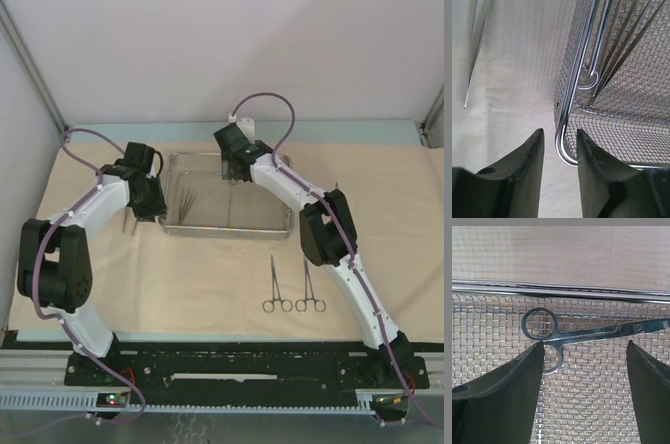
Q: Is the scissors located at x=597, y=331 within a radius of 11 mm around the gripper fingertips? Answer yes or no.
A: no
